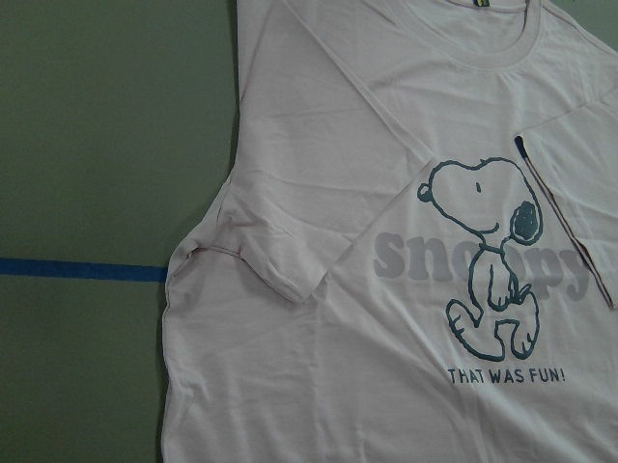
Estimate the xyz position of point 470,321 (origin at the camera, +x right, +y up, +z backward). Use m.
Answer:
(0.125, -0.068, -0.347)

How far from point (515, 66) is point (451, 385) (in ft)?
1.01

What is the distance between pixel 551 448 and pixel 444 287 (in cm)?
14.5

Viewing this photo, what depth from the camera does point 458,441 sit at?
32.1 cm

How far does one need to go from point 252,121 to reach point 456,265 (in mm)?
194

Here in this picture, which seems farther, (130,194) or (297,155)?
(297,155)

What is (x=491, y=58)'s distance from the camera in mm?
427

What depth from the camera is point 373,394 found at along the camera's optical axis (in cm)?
31.2

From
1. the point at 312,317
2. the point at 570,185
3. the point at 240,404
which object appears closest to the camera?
the point at 240,404

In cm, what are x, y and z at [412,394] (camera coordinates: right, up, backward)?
(7.4, -11.5, -32.0)

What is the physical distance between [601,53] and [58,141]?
524mm

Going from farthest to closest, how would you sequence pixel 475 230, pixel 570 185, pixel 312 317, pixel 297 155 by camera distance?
pixel 570 185 → pixel 475 230 → pixel 297 155 → pixel 312 317

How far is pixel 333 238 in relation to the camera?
0.33 metres

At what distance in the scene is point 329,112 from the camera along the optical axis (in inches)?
14.11

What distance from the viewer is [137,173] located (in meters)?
0.30

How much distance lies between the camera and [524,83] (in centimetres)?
43.1

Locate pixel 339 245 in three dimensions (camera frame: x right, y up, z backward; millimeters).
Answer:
(22, -8, -331)

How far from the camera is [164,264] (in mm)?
294

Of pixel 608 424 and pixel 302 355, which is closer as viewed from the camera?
pixel 302 355

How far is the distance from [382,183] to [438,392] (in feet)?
0.53

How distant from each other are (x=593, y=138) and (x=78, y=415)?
49.0cm

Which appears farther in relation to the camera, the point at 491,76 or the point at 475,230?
the point at 491,76

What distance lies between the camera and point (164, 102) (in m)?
0.32
